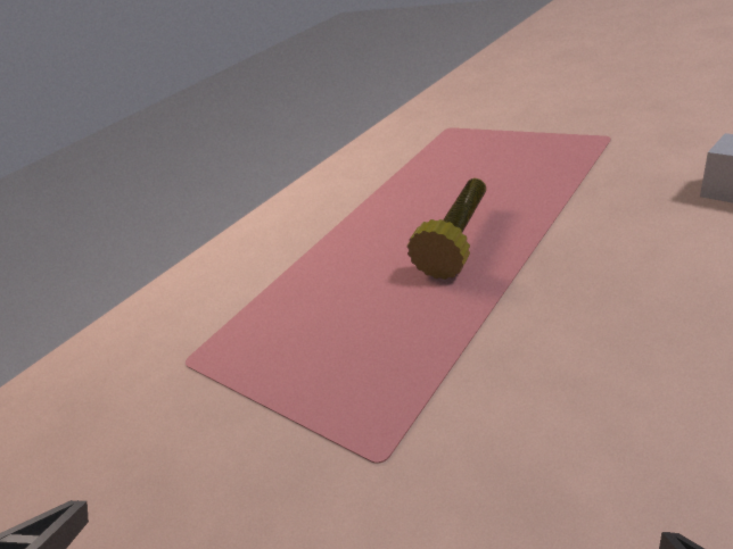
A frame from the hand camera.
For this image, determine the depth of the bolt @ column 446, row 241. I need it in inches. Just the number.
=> 15.5
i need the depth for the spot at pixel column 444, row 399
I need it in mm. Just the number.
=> 328
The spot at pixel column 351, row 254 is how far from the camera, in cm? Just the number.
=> 48.3
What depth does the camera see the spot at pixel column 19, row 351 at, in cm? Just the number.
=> 208.2
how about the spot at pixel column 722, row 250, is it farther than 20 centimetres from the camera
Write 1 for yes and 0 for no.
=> 1
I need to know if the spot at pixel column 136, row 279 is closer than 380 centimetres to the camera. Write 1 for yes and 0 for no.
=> 1
